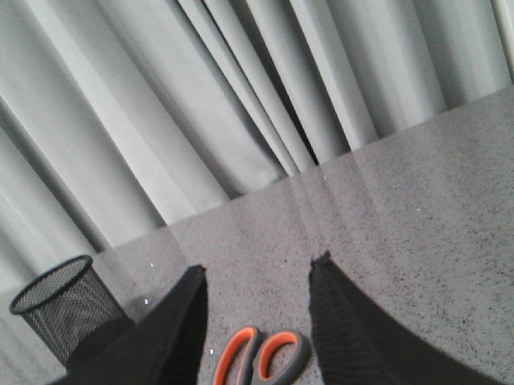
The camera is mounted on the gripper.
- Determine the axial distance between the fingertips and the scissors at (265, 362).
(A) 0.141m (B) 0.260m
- (A) 0.141m
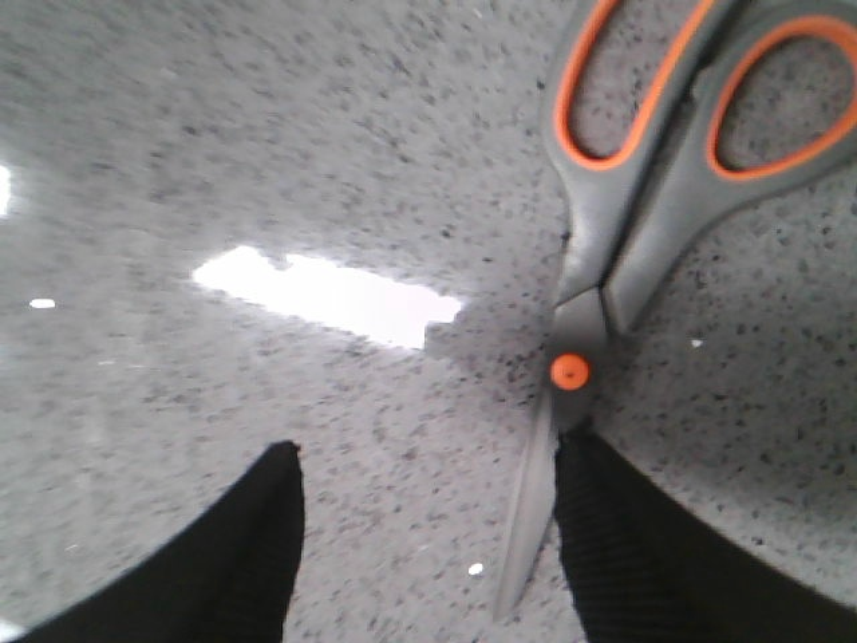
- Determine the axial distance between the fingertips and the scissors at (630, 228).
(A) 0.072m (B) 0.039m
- (A) 0.072m
